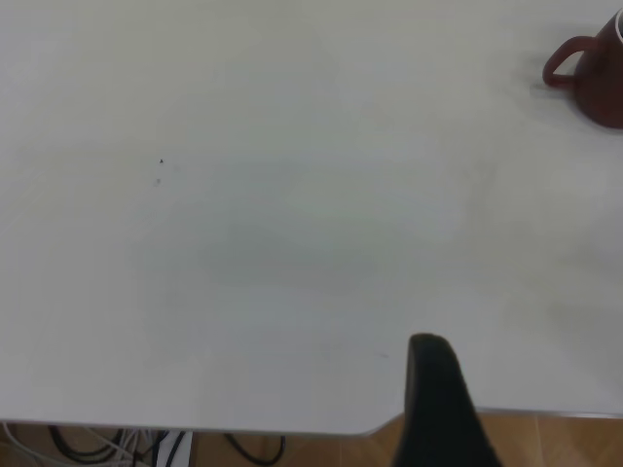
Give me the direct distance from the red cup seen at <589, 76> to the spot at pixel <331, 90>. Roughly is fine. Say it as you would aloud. Twenty-four centimetres.
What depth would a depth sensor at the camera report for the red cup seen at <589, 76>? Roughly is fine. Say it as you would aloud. Fifty-seven centimetres.
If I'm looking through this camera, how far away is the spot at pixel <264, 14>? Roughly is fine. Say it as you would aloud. Sixty-four centimetres.
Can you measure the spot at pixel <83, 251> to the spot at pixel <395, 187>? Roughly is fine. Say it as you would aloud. Twenty-eight centimetres.
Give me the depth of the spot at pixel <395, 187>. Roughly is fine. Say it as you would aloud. Fifty-five centimetres.
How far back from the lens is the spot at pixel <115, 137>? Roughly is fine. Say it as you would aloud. Fifty-seven centimetres.
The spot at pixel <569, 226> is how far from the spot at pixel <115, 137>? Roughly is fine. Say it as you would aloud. Forty-three centimetres.
